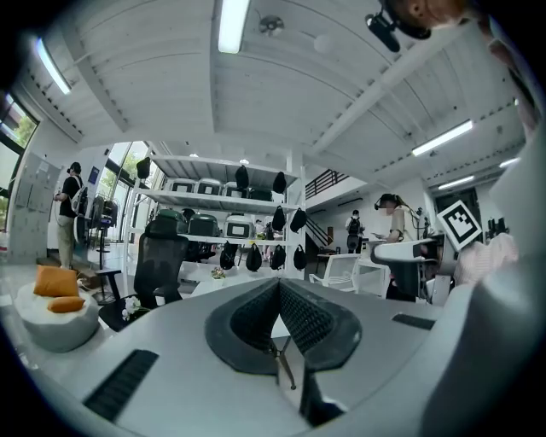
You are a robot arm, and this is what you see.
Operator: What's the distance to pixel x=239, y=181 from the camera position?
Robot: Approx. 1.30 meters.
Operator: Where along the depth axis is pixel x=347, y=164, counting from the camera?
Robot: Approx. 2.67 meters.
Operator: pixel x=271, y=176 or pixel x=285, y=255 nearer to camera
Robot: Pixel x=285, y=255.
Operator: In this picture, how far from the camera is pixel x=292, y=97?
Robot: Approx. 1.41 meters.
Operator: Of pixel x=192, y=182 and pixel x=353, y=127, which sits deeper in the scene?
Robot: Pixel x=353, y=127.
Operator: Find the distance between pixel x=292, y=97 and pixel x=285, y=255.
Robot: Approx. 2.07 meters.
